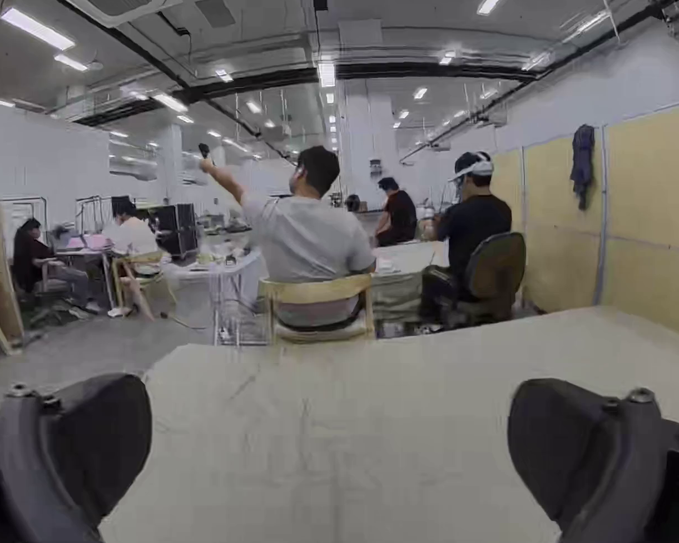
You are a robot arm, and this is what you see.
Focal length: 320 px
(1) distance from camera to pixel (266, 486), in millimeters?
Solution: Close to 576 mm.
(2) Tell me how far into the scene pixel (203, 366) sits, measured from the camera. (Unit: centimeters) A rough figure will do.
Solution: Maybe 110 cm.
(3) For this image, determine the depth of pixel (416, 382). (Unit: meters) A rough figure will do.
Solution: 0.94 m, roughly.
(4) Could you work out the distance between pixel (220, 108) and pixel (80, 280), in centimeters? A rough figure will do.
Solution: About 535 cm, straight-line.
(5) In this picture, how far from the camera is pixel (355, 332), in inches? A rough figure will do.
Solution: About 60 in from the camera.
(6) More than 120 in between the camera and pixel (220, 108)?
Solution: Yes
